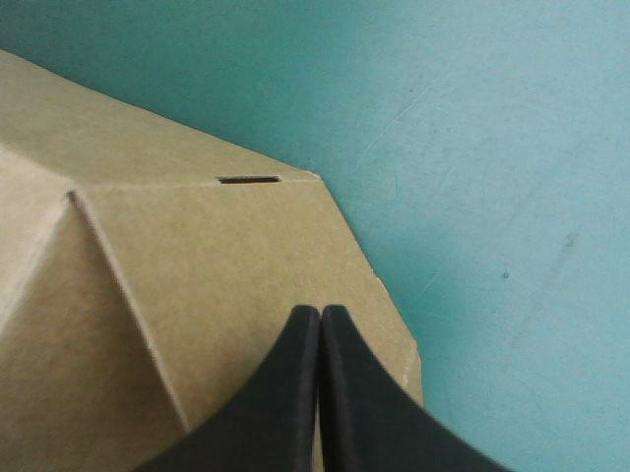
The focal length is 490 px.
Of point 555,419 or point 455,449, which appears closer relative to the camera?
point 455,449

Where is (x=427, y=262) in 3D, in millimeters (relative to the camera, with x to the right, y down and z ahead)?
(64, 28, 276)

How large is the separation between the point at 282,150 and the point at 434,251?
108 millimetres

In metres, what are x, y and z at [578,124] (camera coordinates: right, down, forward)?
(0.143, -0.048, 0.265)

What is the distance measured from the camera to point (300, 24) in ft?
0.972

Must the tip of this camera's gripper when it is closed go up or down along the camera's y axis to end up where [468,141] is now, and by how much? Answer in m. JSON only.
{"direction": "up", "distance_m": 0.073}

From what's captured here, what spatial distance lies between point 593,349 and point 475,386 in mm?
63

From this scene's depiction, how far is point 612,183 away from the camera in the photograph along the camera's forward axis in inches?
10.24

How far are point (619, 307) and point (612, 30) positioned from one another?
148mm

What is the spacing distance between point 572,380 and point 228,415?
0.799 ft

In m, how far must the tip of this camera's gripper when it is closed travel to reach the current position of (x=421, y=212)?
0.170

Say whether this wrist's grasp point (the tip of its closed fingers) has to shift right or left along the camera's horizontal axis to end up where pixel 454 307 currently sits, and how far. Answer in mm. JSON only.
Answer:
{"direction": "right", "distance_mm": 77}

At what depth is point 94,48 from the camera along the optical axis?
31.5cm

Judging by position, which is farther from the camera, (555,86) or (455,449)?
(555,86)

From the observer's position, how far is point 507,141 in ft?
0.890

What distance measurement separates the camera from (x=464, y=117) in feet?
0.908

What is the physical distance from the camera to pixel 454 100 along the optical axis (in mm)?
278

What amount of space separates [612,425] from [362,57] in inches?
9.47

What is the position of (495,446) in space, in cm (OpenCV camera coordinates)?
(9.7, 12.5, 26.2)

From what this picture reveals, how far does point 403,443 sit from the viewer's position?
66 mm

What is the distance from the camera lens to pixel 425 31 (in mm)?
283

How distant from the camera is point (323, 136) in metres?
0.291

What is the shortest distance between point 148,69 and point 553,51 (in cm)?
24.0

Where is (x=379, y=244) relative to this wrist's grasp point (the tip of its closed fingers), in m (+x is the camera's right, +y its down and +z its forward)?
(0.037, -0.014, 0.159)
